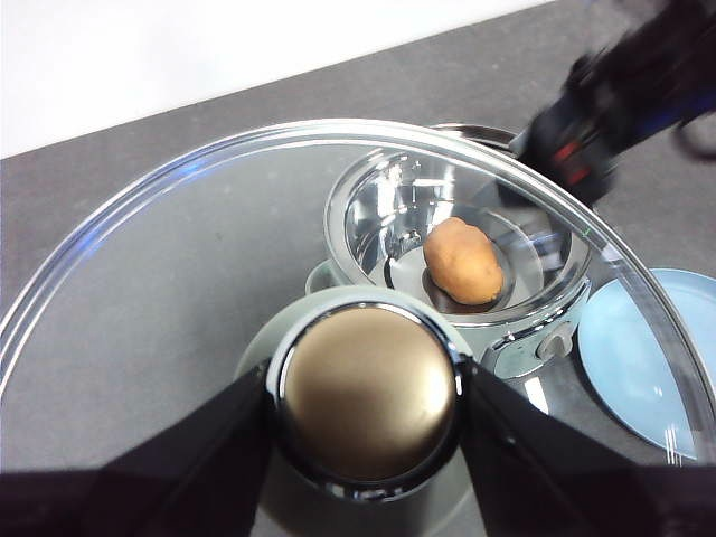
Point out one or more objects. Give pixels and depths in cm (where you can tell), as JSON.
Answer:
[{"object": "glass lid", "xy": [168, 280]}, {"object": "orange-brown potato", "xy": [463, 260], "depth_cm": 46.3}]

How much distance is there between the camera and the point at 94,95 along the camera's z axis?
75.7cm

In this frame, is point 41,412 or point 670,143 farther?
point 670,143

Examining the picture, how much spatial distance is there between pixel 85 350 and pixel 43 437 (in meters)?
0.096

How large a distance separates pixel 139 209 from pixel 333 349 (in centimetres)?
10.7

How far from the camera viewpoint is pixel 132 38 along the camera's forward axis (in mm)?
720

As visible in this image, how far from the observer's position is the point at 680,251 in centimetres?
58.1

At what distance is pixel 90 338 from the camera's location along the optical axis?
0.565 m

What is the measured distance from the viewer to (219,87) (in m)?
0.830

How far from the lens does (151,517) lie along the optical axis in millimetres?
66

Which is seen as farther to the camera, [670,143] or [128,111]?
[128,111]

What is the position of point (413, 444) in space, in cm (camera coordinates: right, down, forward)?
(0.9, 3.5, 10.3)

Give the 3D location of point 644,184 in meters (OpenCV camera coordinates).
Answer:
(0.352, -0.108, 0.646)

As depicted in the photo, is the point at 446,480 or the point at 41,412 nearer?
the point at 446,480

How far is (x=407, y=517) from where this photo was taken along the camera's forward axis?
0.112m

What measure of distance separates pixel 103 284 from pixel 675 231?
2.226ft

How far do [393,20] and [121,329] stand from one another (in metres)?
0.648

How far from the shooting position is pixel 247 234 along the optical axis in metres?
0.635
